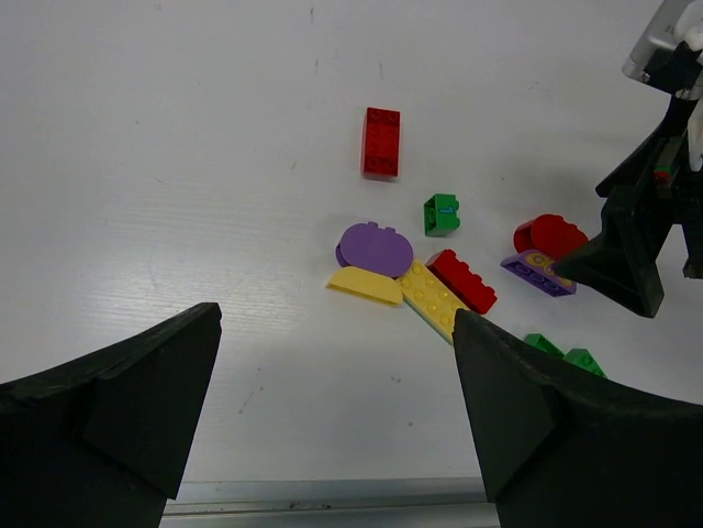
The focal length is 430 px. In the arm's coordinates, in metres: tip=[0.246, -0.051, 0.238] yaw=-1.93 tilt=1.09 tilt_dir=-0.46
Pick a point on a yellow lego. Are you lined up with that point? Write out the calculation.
Yellow lego: at (425, 294)
Spot straight below the gripper: (294, 339)
Error right in the picture ≈ 0.111 m
Error up in the picture ≈ 0.041 m
Picture right, in the arm's axes = (cos(yaw), sin(yaw)) = (cos(-1.93), sin(-1.93)) = (-0.352, -0.936)
Picture up, in the arm's axes = (-sin(yaw), cos(yaw)) = (0.936, -0.352)
Move = error right × picture right + error up × picture up = 0.111 × (-0.352, -0.936) + 0.041 × (0.936, -0.352) = (-0.001, -0.118) m
Goal = tip + move = (0.246, -0.051) + (-0.001, -0.118) = (0.245, -0.169) m
Distance to move = √((-0.001)² + (-0.118)²) = 0.118 m
Lined up (within 0.02 m)? 0.118 ≥ 0.02, so no
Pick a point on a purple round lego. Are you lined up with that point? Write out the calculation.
Purple round lego: at (377, 250)
Spot straight below the gripper: (294, 339)
Error right in the picture ≈ 0.064 m
Error up in the picture ≈ 0.074 m
Picture right, in the arm's axes = (cos(yaw), sin(yaw)) = (cos(-1.93), sin(-1.93)) = (-0.352, -0.936)
Picture up, in the arm's axes = (-sin(yaw), cos(yaw)) = (0.936, -0.352)
Move = error right × picture right + error up × picture up = 0.064 × (-0.352, -0.936) + 0.074 × (0.936, -0.352) = (0.047, -0.086) m
Goal = tip + move = (0.246, -0.051) + (0.047, -0.086) = (0.293, -0.137) m
Distance to move = √(0.047² + (-0.086)²) = 0.098 m
Lined up (within 0.02 m)? 0.098 ≥ 0.02, so no
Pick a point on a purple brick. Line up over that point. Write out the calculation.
Purple brick: at (531, 264)
Spot straight below the gripper: (294, 339)
Error right in the picture ≈ 0.206 m
Error up in the picture ≈ 0.069 m
Picture right, in the arm's axes = (cos(yaw), sin(yaw)) = (cos(-1.93), sin(-1.93)) = (-0.352, -0.936)
Picture up, in the arm's axes = (-sin(yaw), cos(yaw)) = (0.936, -0.352)
Move = error right × picture right + error up × picture up = 0.206 × (-0.352, -0.936) + 0.069 × (0.936, -0.352) = (-0.008, -0.217) m
Goal = tip + move = (0.246, -0.051) + (-0.008, -0.217) = (0.238, -0.268) m
Distance to move = √((-0.008)² + (-0.217)²) = 0.217 m
Lined up before the move (within 0.02 m)? 0.217 ≥ 0.02, so no
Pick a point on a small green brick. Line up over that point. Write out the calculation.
Small green brick: at (443, 220)
Spot straight below the gripper: (294, 339)
Error right in the picture ≈ 0.123 m
Error up in the picture ≈ 0.104 m
Picture right, in the arm's axes = (cos(yaw), sin(yaw)) = (cos(-1.93), sin(-1.93)) = (-0.352, -0.936)
Picture up, in the arm's axes = (-sin(yaw), cos(yaw)) = (0.936, -0.352)
Move = error right × picture right + error up × picture up = 0.123 × (-0.352, -0.936) + 0.104 × (0.936, -0.352) = (0.054, -0.152) m
Goal = tip + move = (0.246, -0.051) + (0.054, -0.152) = (0.300, -0.203) m
Distance to move = √(0.054² + (-0.152)²) = 0.161 m
Lined up before the move (within 0.02 m)? 0.161 ≥ 0.02, so no
